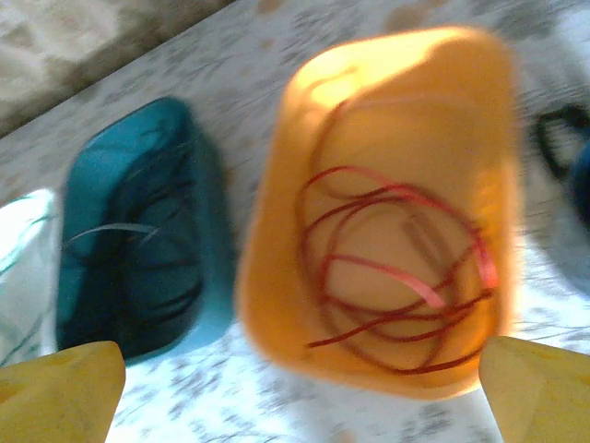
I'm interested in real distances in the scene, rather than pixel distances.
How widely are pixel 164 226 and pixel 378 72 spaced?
256mm

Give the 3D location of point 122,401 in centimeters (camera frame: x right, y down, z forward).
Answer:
(-16.1, 16.6, 32.7)

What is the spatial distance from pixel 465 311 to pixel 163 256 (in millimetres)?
278

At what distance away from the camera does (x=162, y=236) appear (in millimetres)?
372

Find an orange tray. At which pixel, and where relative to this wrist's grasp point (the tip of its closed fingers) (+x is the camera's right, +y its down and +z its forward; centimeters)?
(267, 305), offset (-2.3, 2.4, 16.5)

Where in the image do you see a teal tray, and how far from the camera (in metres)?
(217, 230), 0.303 metres

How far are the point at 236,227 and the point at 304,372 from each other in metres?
0.169

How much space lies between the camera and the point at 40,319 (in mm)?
406

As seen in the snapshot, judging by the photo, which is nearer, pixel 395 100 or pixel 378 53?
pixel 378 53

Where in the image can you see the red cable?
(396, 268)

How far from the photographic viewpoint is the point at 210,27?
18.60 inches

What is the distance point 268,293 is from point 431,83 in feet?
0.689

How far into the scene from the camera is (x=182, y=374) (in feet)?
1.025

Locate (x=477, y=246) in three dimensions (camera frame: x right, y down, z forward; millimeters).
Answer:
(122, 17, 241)

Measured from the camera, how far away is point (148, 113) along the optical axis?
35.8 centimetres

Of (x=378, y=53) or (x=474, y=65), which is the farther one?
(x=378, y=53)

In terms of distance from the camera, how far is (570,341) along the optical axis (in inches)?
8.47

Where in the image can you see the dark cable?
(174, 264)

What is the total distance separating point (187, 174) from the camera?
0.389 meters

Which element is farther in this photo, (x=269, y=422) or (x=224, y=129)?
(x=224, y=129)

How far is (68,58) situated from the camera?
1.699 ft
